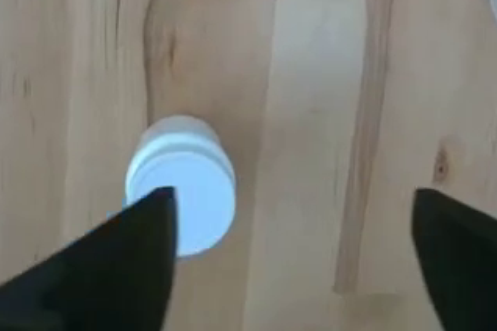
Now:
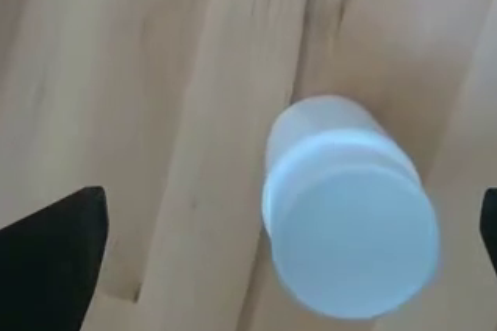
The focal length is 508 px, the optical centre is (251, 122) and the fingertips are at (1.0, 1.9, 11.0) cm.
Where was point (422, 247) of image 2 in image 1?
[226, 207]
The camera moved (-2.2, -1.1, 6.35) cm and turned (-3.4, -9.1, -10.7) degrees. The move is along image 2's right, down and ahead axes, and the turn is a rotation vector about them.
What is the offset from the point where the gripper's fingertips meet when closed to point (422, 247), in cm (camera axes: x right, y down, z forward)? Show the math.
Same point in image 1: (226, 207)
Lens distortion: small
Without the rotation = (226, 207) rotated by (3.4, 9.1, 10.7) degrees = (294, 178)
Shift in x = 294 - 422 = -128 px
Pixels from centre = 294 - 251 = 43 px
Depth = (focal length * move right - pixels from centre * move ahead) / shift = (508 * (-2.2) - 43 * 6.35) / (-128) = (-1117.6 - 273.05) / (-128) = -1390.65 / (-128) = 10.9 cm
Right of the camera = (x - centre x) * depth / focal length = (422 - 251) * 10.9 / 508 = 3.7 cm
Down from the camera = (y - centre y) * depth / focal length = (247 - 122) * 10.9 / 508 = 2.7 cm
From the fingertips = (right, down, depth) - fingertips = (3.7, 2.7, 10.9) - (1.0, 1.9, 11.0) = (2.7, 0.8, -0.1) cm
Between the fingers? maybe
